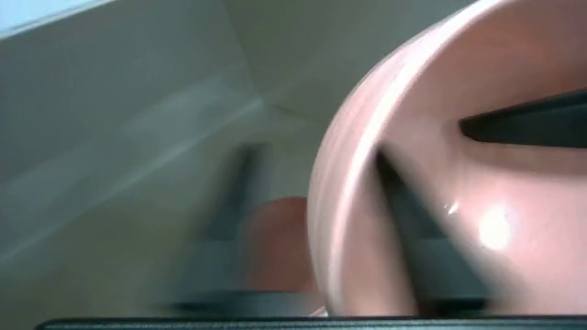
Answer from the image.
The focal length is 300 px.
The range from the camera to the spot at pixel 106,295 is 379 mm.
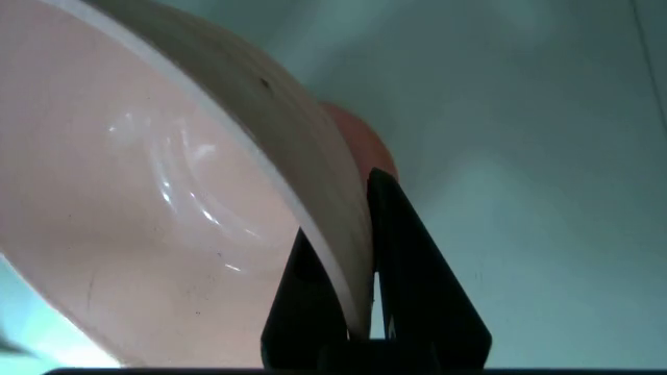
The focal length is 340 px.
The range from the camera to the spot at pixel 198,330 is 161 mm.
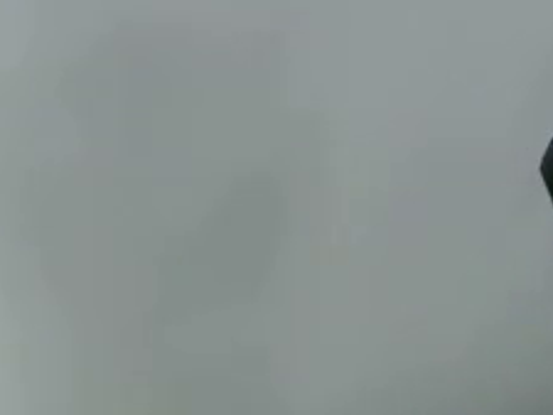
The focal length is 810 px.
The range from the camera to the spot at pixel 281,340 is 376 mm.
